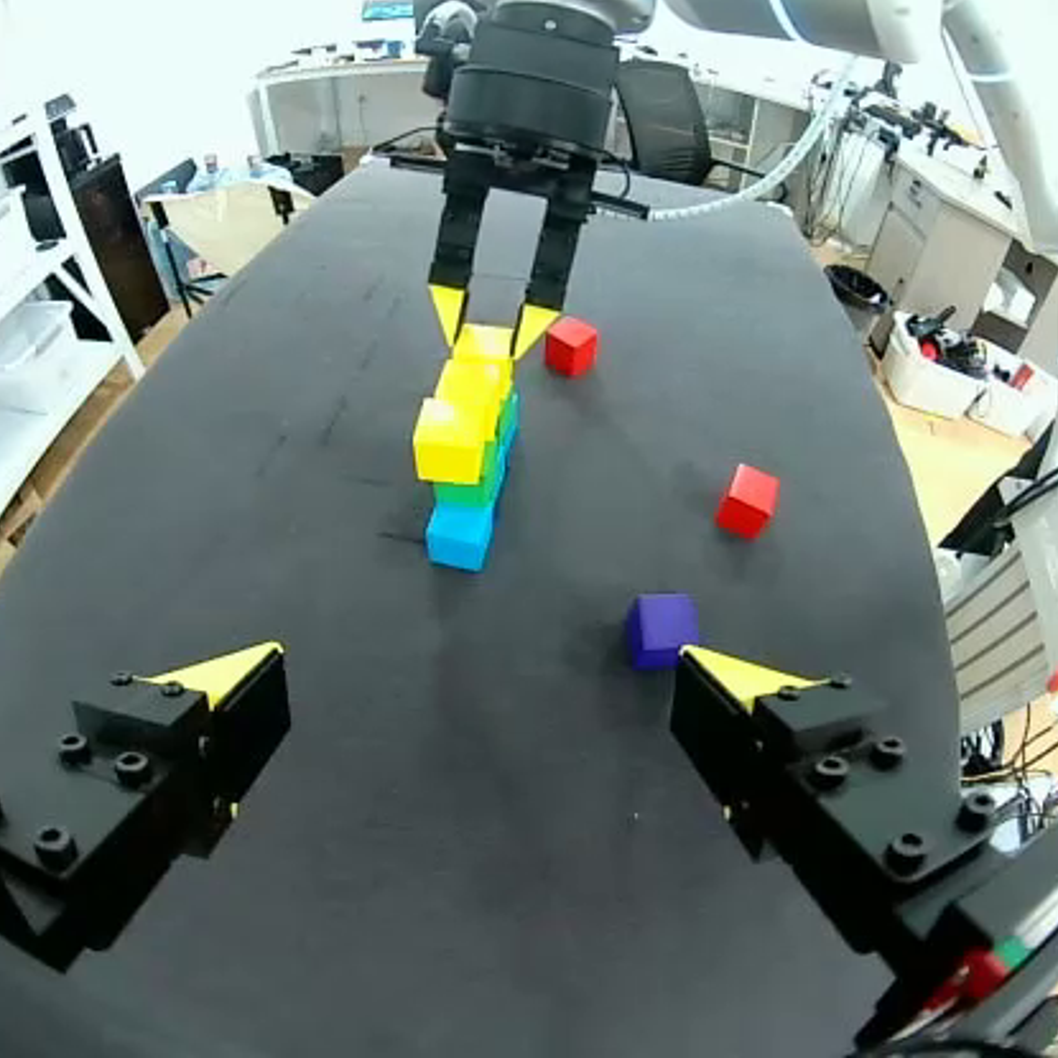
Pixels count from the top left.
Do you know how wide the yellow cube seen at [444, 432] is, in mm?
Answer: 32
